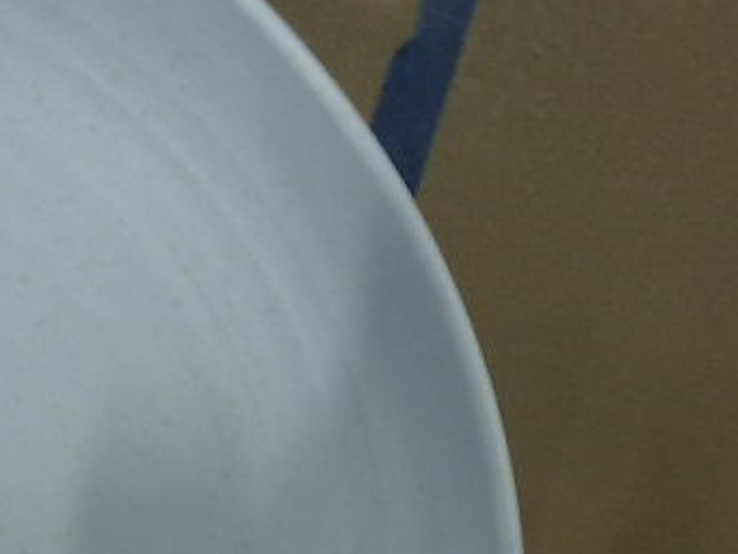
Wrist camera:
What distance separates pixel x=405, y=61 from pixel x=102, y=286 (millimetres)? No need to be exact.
58
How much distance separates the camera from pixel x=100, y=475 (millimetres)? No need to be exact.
155
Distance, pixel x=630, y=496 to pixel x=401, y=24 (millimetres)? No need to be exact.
81
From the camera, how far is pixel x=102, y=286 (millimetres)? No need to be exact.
153
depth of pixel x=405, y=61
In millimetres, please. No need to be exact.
154
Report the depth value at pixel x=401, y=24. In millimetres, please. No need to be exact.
154
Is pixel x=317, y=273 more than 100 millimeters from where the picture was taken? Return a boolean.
True
